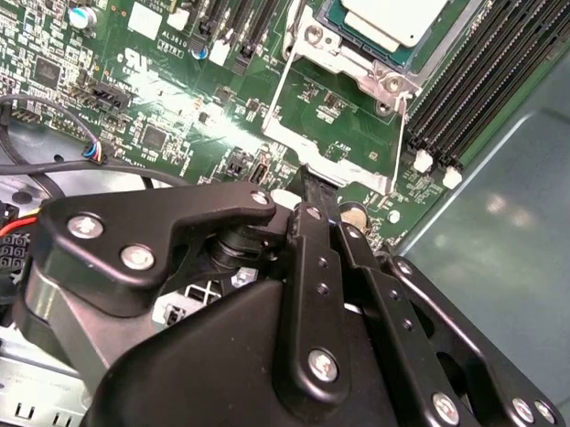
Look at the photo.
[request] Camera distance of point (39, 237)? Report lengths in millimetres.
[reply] 69
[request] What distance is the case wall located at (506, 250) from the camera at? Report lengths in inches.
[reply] 6.5
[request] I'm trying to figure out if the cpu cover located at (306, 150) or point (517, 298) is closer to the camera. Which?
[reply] point (517, 298)
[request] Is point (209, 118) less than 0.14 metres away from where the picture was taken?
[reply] no
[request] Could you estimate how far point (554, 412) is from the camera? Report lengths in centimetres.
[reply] 8.5
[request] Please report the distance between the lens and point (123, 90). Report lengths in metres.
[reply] 0.183
